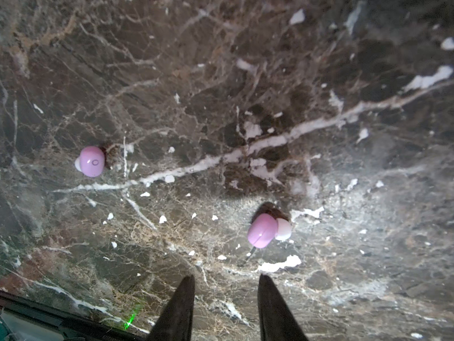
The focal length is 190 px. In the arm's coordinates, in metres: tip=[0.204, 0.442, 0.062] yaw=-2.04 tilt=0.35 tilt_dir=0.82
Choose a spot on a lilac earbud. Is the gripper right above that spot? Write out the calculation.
Lilac earbud: at (89, 162)
Going straight down, the gripper lands at: (244, 229)
Offset right in the image ~ -0.110 m
Offset up in the image ~ 0.041 m
Image right, in the arm's axes = (cos(yaw), sin(yaw)) = (cos(-2.04), sin(-2.04)) = (-0.452, -0.892)
Image up, in the arm's axes = (-sin(yaw), cos(yaw)) = (0.892, -0.452)
Move = offset right * image right + offset up * image up = -0.110 * (-0.452, -0.892) + 0.041 * (0.892, -0.452) = (0.086, 0.080) m
Goal = tip + move = (0.204, 0.442) + (0.086, 0.080) = (0.290, 0.522) m
Distance to move = sqrt(0.086**2 + 0.080**2) = 0.117 m
Lined up (within 0.02 m)? 0.117 >= 0.02, so no
